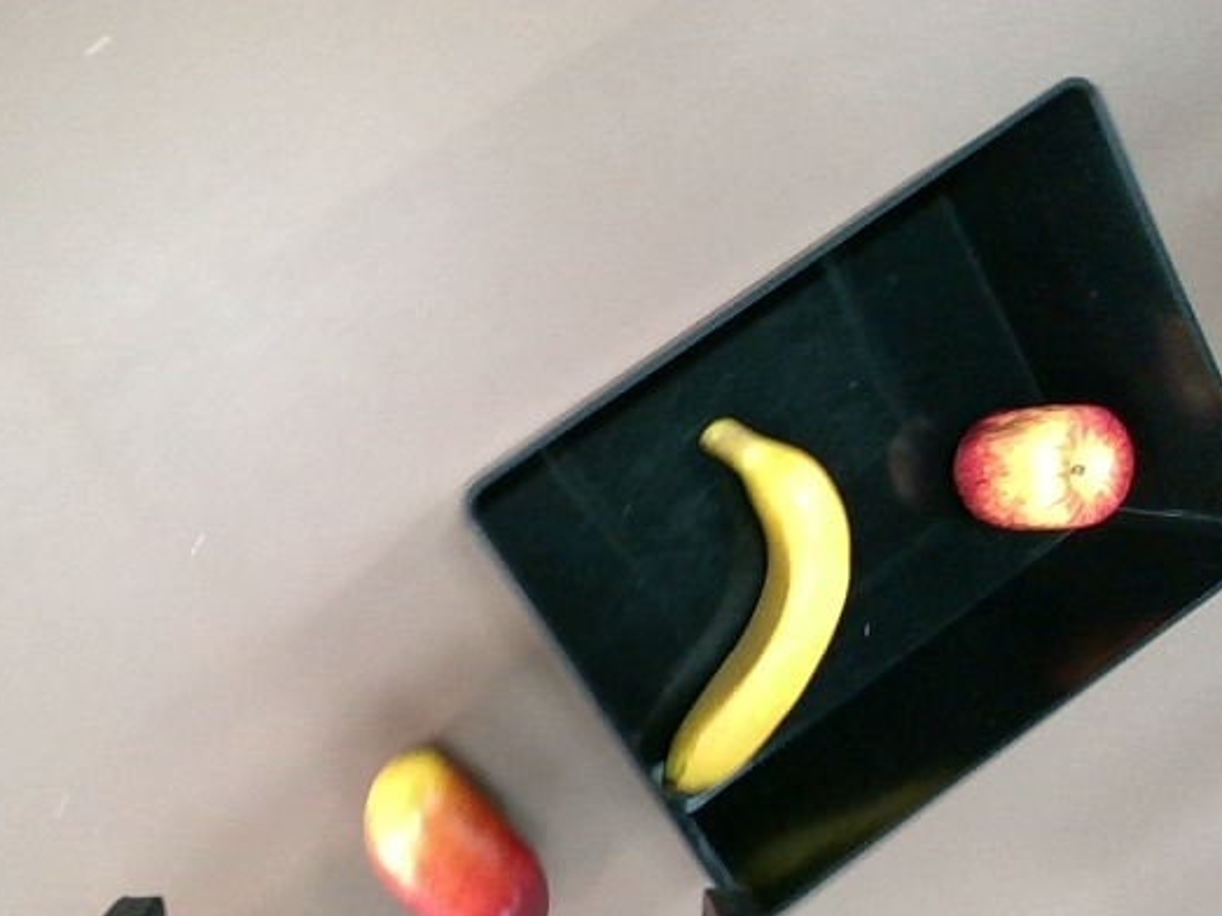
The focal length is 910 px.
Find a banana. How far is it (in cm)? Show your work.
Location: (758, 683)
Edge pixels: (748, 760), (782, 444)
Size in pixels = √((782 - 748)² + (760 - 444)²) = 318 px
Real size ≈ 16.5 cm
Distance from the camera = focal length · real size / size in pixels = 910 · 16.5 / 318 = 47.2 cm
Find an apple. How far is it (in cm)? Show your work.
Location: (1043, 466)
Edge pixels: (1044, 405), (1044, 529)
Size in pixels = 529 - 405 = 124 px
Real size ≈ 6.1 cm
Distance from the camera = focal length · real size / size in pixels = 910 · 6.1 / 124 = 44.8 cm
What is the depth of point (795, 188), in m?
0.461
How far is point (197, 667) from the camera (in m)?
0.444
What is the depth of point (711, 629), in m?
0.491
